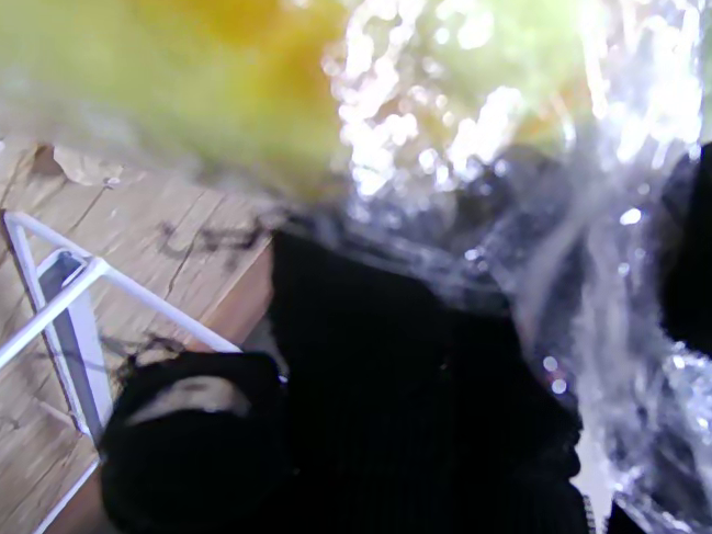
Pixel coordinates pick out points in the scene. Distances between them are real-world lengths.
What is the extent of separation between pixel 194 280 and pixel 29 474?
14.6 cm

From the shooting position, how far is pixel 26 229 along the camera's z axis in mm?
206

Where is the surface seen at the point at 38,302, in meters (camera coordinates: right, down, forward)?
(-0.116, 0.014, 0.248)

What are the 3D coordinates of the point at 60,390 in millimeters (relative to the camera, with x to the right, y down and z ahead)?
(-149, 65, 337)

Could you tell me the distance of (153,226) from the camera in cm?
30.7

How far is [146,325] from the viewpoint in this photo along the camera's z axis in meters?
0.395

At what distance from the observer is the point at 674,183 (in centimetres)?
8.5

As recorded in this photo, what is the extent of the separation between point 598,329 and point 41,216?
19.2 centimetres

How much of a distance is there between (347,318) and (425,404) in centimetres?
1.6

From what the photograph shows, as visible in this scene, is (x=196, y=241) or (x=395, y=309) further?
(x=196, y=241)

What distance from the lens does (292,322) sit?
8.8 centimetres

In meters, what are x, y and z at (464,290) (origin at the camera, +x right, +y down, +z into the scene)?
(0.017, 0.004, 0.090)

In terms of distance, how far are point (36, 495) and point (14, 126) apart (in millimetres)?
300

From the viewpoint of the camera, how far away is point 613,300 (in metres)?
0.087

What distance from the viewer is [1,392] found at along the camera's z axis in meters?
0.276

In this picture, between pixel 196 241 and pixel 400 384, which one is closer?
pixel 400 384

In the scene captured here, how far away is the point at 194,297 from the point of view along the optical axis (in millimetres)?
454

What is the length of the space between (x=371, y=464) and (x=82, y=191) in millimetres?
187

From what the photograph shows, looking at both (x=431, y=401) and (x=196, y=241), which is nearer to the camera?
(x=431, y=401)

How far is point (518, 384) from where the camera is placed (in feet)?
0.295
